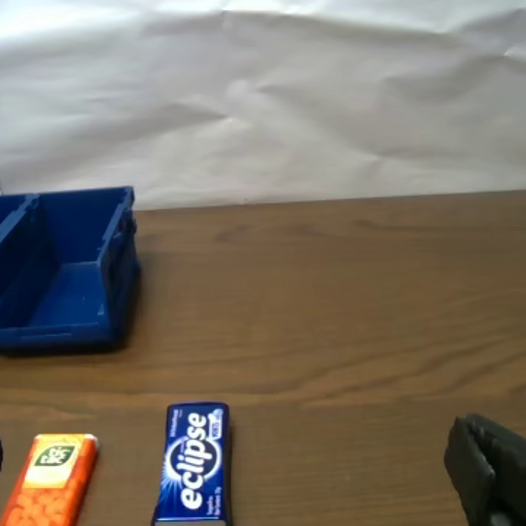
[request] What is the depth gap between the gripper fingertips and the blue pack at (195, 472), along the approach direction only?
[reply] 10 cm
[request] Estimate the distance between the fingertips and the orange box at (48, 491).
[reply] 21 cm
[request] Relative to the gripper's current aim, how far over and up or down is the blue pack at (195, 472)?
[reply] 2 cm to the left, 15 cm down
